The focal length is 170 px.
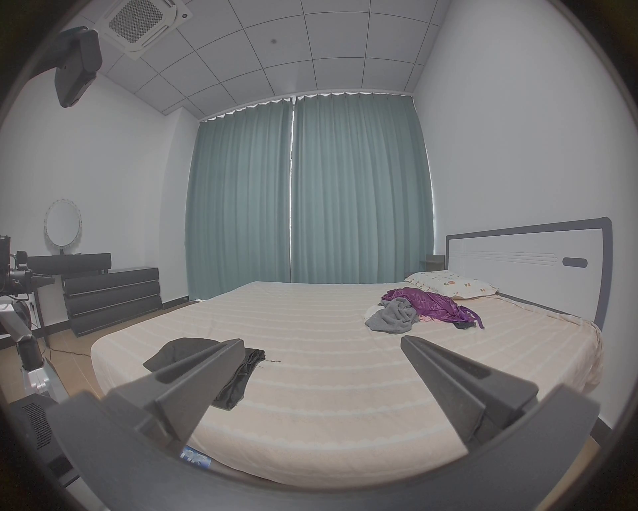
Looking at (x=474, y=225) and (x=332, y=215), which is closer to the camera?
(x=474, y=225)

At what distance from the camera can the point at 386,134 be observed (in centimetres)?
177.7

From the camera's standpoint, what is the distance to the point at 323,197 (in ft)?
6.258

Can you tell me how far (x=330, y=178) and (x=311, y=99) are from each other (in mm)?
1279

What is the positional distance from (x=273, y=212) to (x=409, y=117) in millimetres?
2192

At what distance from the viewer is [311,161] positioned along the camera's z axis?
1.900m

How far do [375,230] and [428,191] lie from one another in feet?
2.699

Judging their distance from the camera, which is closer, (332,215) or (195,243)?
(332,215)

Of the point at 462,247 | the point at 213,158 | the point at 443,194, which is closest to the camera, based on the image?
the point at 462,247

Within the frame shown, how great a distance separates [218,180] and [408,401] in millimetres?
2740

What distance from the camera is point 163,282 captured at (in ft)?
5.770

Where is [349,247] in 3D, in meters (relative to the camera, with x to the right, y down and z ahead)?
(0.343, -0.093, 1.902)

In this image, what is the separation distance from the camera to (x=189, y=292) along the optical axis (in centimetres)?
219.1

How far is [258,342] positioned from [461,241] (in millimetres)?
1684

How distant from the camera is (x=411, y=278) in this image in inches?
57.84

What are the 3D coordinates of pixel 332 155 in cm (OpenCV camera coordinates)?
(16.1, -119.7, 187.1)

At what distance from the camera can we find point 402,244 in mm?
1847

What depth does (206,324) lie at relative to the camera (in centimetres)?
64.8

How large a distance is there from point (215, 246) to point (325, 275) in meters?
1.518

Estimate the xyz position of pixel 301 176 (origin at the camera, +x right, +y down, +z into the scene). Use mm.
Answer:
(-202, -938, 1922)

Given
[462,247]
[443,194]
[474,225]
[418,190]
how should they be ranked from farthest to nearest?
[418,190]
[443,194]
[462,247]
[474,225]

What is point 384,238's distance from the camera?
1.856 m

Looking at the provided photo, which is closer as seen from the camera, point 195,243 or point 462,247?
point 462,247
